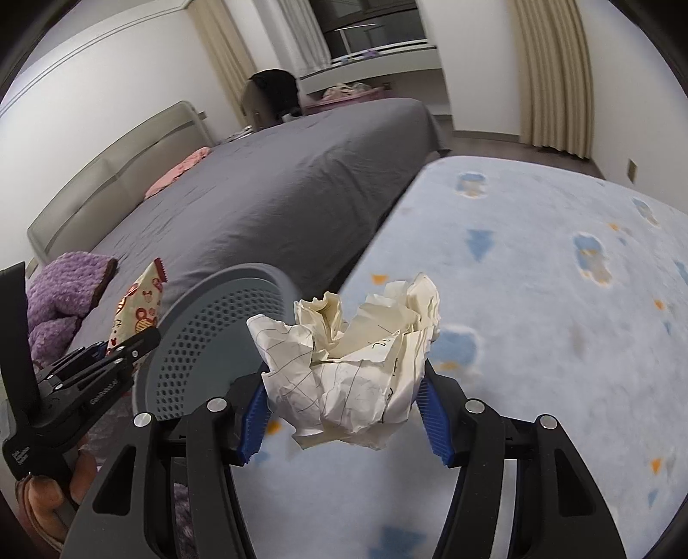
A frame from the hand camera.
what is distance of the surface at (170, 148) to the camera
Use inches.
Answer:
64.1
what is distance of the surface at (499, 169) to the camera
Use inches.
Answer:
14.1
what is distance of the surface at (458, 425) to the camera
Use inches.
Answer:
2.7
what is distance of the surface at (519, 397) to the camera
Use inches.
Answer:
6.0
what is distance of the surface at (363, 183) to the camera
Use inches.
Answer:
26.8
